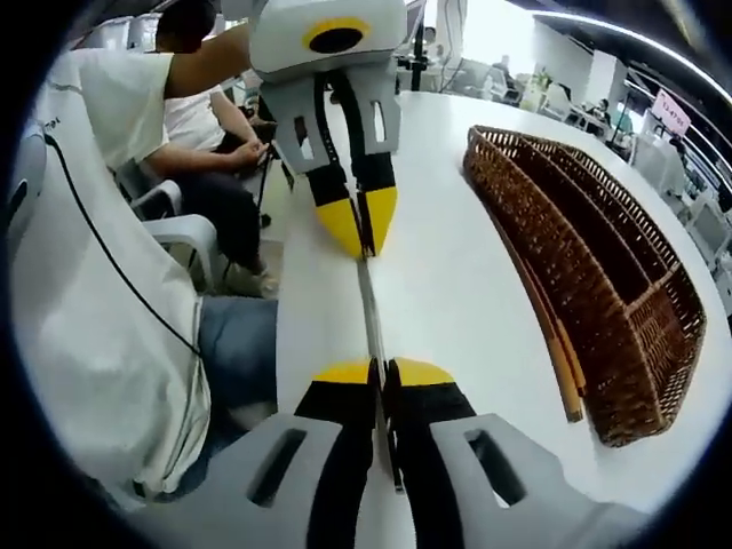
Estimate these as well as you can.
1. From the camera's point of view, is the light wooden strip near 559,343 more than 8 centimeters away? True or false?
True
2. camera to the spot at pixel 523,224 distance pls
The spot at pixel 523,224 sits 17.8 centimeters from the camera.
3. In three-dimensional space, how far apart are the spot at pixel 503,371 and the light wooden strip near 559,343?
Measured in 3D, the distance from the spot at pixel 503,371 to the light wooden strip near 559,343 is 4.7 centimeters.
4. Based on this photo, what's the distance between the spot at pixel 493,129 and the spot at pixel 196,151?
The distance from the spot at pixel 493,129 to the spot at pixel 196,151 is 77.5 centimeters.
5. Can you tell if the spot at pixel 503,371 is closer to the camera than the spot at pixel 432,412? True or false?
False
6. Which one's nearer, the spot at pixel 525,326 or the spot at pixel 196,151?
Checking the spot at pixel 525,326 against the spot at pixel 196,151, the one with less depth is the spot at pixel 525,326.
